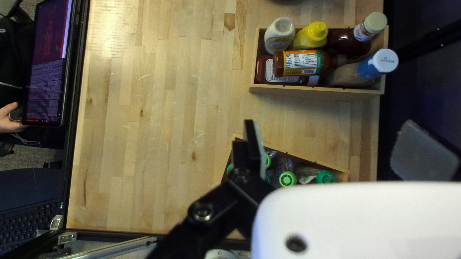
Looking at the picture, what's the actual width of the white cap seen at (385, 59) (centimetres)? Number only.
4.3

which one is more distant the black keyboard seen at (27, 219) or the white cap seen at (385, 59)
black keyboard

